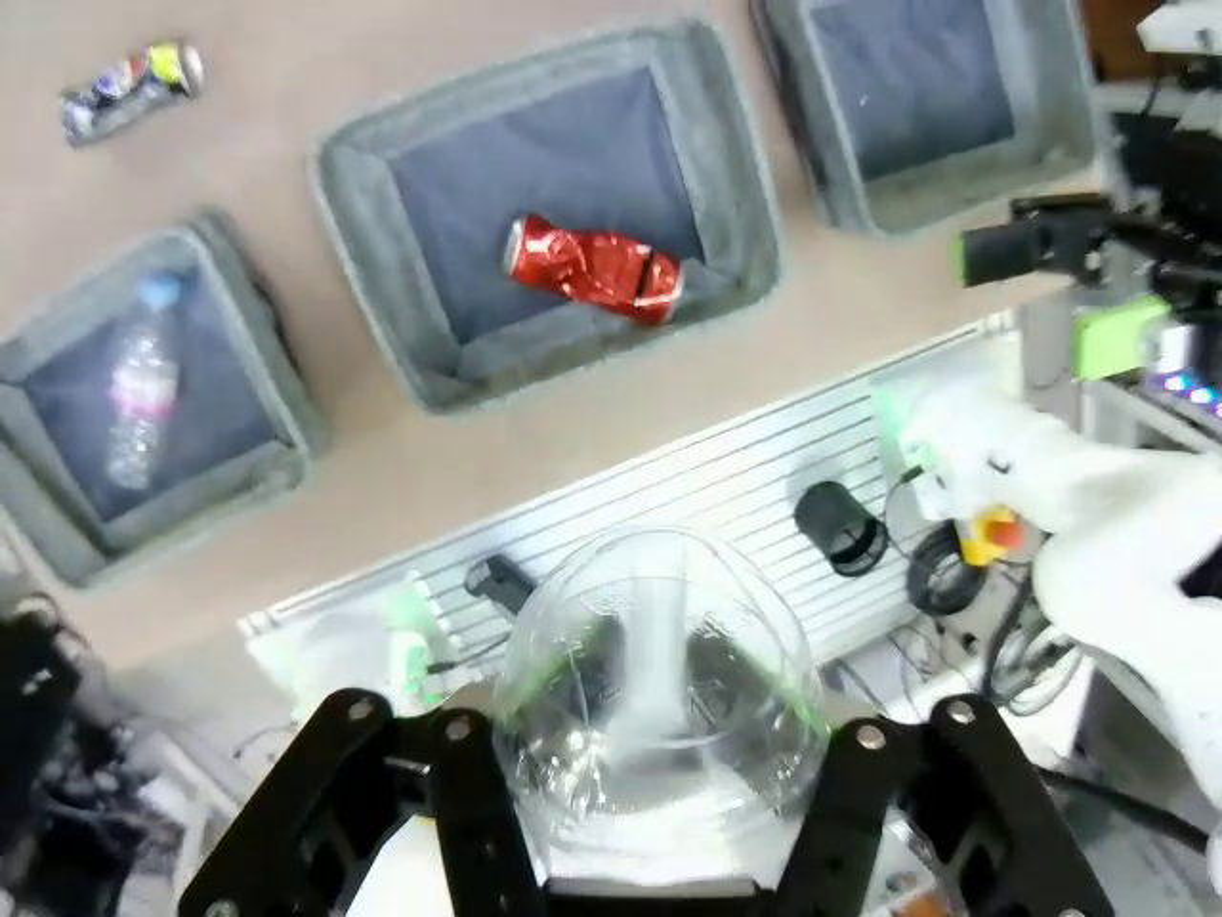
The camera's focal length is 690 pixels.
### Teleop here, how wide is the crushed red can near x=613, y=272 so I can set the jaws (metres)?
That'd be about 0.053 meters.

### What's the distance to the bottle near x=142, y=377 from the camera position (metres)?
It's 0.461 meters away.

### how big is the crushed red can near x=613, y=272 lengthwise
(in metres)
It measures roughly 0.129 meters.

